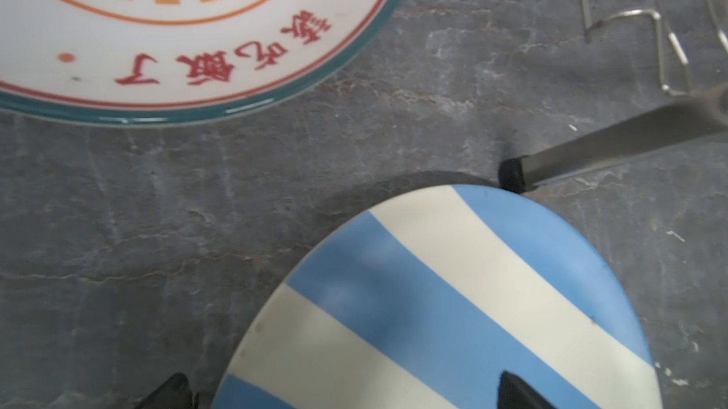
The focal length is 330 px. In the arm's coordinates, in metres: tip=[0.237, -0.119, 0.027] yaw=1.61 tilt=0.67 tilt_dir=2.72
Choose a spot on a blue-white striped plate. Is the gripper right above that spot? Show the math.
Blue-white striped plate: at (413, 334)
Where the gripper would land: (328, 372)
Gap right in the picture: about 0.032 m
Gap up in the picture: about 0.008 m
Picture right, in the arm's axes = (cos(yaw), sin(yaw)) = (cos(1.61), sin(1.61)) = (-0.039, 0.999)
Picture up, in the arm's axes = (-sin(yaw), cos(yaw)) = (-0.999, -0.039)
Move = gap right * picture right + gap up * picture up = 0.032 * (-0.039, 0.999) + 0.008 * (-0.999, -0.039) = (-0.009, 0.032) m
Target = tip + move = (0.237, -0.119) + (-0.009, 0.032) = (0.228, -0.087) m
Distance to move = sqrt((-0.009)^2 + 0.032^2) = 0.033 m
Lined up (within 0.02 m)? 0.033 >= 0.02, so no
